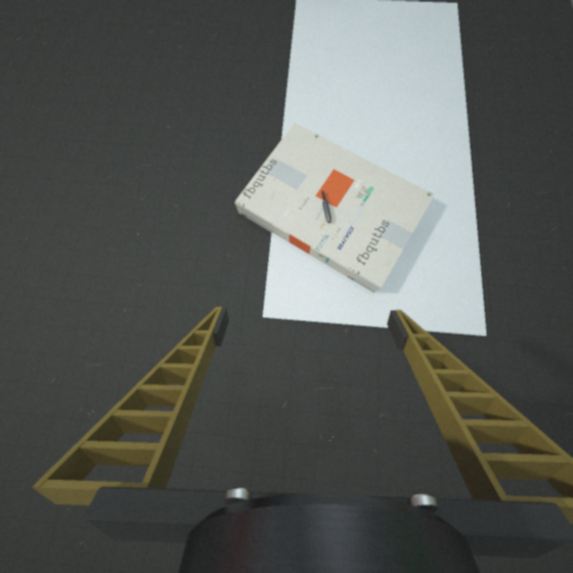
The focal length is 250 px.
deeper of point (294, 1) and the book at (354, 204) = Point (294, 1).
range to the plug at (326, 208) = 280 mm.
point (21, 58) depth (from camera) = 383 mm.
